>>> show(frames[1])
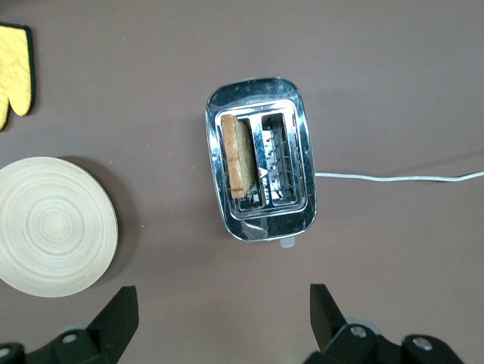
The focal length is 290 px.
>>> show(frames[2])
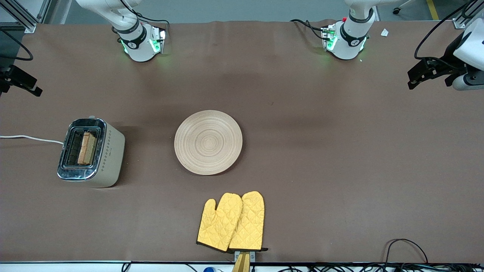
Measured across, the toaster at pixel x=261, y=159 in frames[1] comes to 0.15 m.
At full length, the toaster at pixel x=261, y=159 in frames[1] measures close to 0.25 m.
